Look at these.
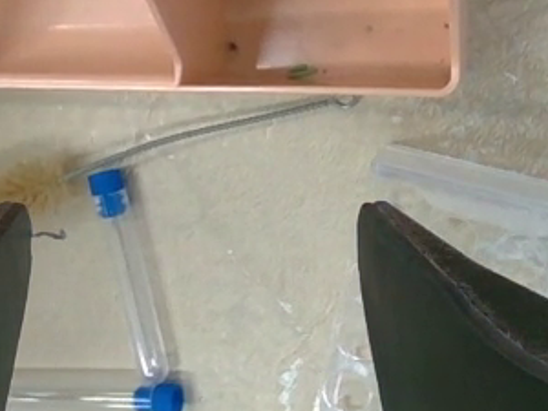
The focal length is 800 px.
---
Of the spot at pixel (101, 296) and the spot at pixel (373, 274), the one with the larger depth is the spot at pixel (101, 296).
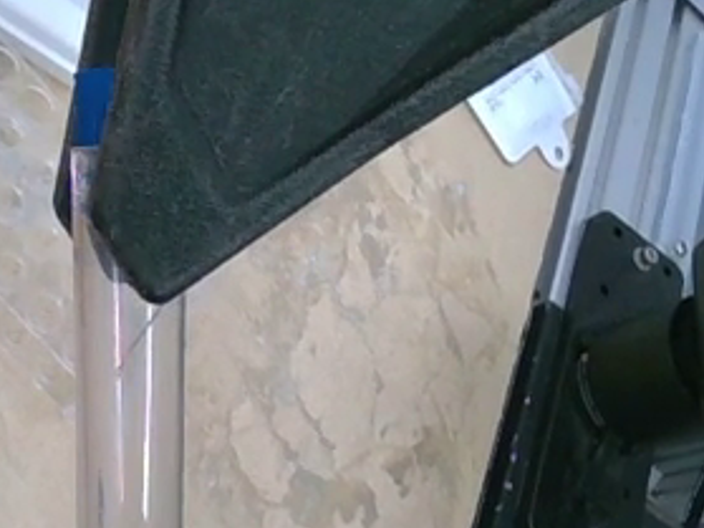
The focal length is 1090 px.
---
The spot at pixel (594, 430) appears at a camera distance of 55.2 centimetres.
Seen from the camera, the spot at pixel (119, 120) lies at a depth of 10.6 centimetres.
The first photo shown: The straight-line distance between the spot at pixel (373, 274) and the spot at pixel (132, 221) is 18.0 centimetres.
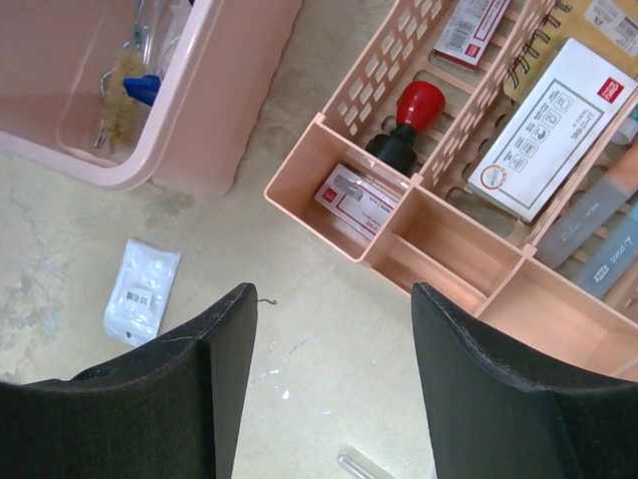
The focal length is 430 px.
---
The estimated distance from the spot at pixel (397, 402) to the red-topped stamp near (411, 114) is 22.8 centimetres.
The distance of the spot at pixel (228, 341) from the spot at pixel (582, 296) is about 22.1 centimetres.
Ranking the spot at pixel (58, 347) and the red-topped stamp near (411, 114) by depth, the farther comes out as the spot at pixel (58, 347).
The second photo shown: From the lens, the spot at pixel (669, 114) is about 70.4 centimetres away.
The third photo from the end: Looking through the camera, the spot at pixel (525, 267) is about 26.5 centimetres away.
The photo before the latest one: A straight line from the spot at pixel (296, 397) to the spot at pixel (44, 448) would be 12.1 centimetres long.
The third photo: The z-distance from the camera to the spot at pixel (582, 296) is 24.3 centimetres.
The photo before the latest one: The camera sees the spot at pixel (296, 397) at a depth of 46.9 centimetres.
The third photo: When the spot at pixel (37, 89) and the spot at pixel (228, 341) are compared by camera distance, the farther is the spot at pixel (37, 89).
